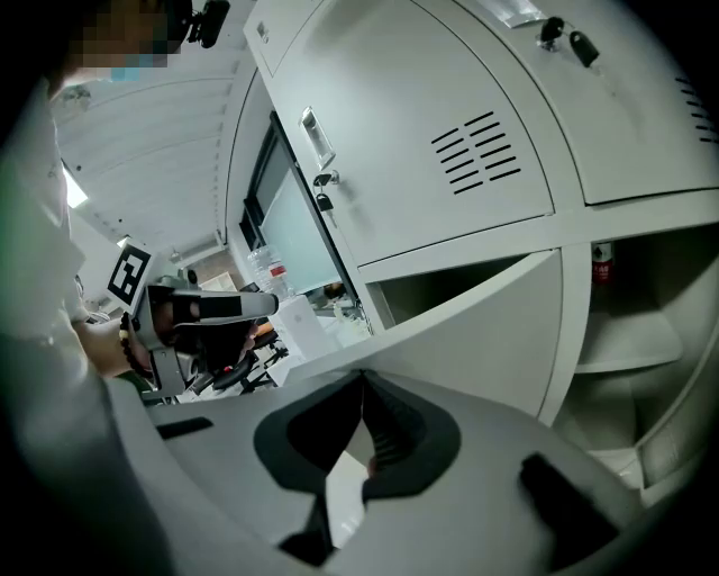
Question: How much extra depth does pixel column 252, row 186 have over pixel column 316, row 132?
[A] 196 centimetres
[B] 424 centimetres
Answer: A

Question: So how far away from us is pixel column 334, row 201 in this picture?
[A] 25 centimetres
[B] 46 centimetres
[C] 7 centimetres
[D] 14 centimetres
Answer: A

Question: How far into the scene is pixel column 353, row 378, counting from the camera?
[A] 2 centimetres
[B] 10 centimetres
[C] 4 centimetres
[D] 6 centimetres
Answer: B

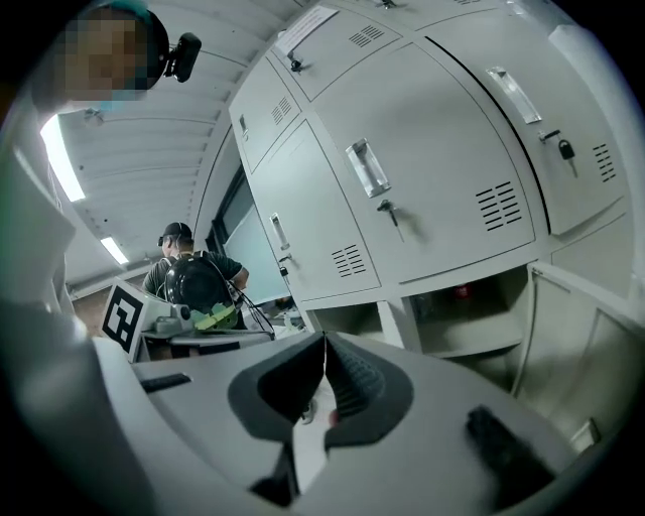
Question: How much extra depth does pixel column 214, row 214 have over pixel column 399, row 278?
[A] 64 centimetres
[B] 121 centimetres
[C] 228 centimetres
[D] 431 centimetres
Answer: C

Question: So how far away from us is pixel column 409, row 162 in this picture?
[A] 21 centimetres
[B] 33 centimetres
Answer: A

Question: How far into the scene is pixel column 416, row 284, counting from the camera?
[A] 17 centimetres
[B] 25 centimetres
Answer: B

